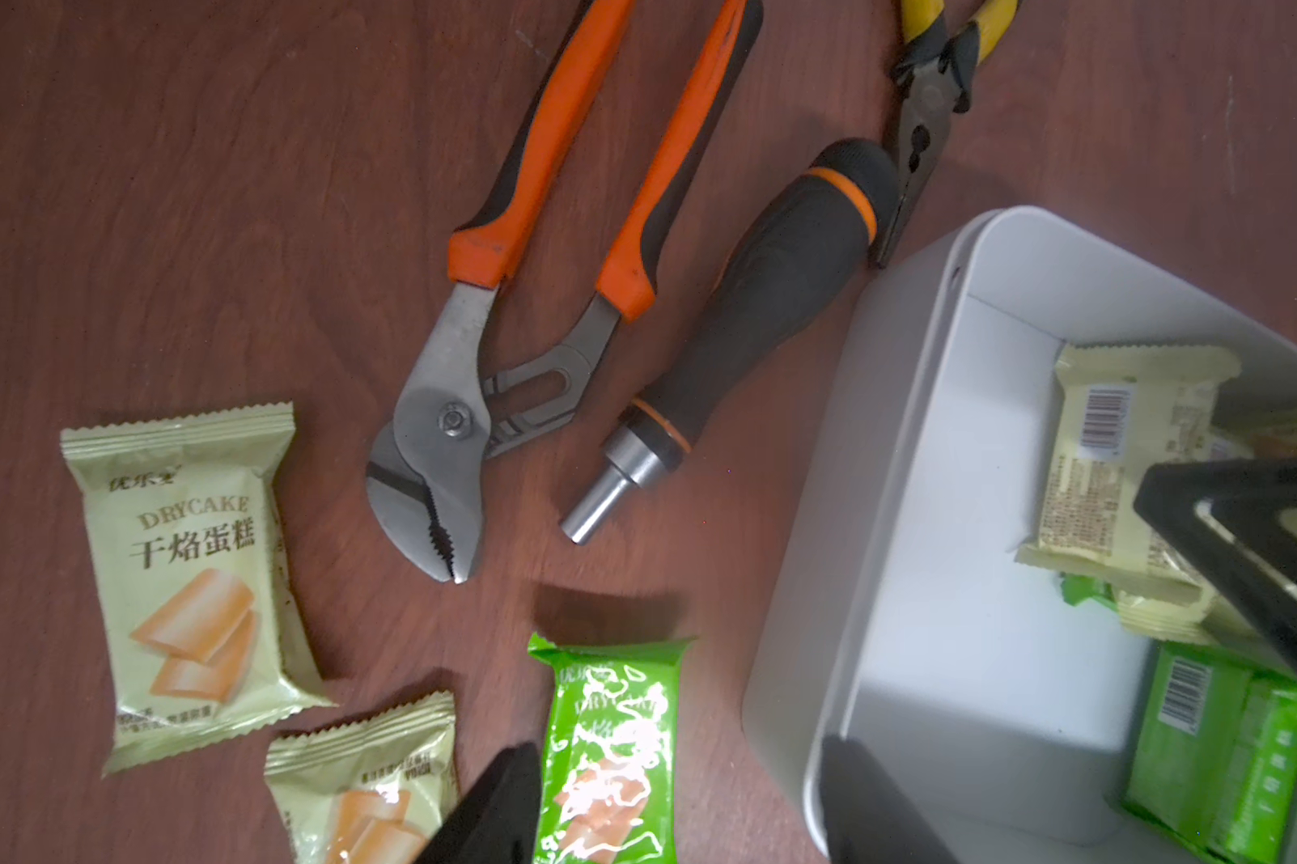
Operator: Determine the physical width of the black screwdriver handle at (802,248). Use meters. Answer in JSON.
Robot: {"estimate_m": 0.030}
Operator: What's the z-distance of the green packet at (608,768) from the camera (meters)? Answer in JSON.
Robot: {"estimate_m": 0.169}
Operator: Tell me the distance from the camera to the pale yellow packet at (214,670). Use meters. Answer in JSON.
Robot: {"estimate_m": 0.146}
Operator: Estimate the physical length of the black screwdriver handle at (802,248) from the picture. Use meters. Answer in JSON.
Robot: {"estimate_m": 0.117}
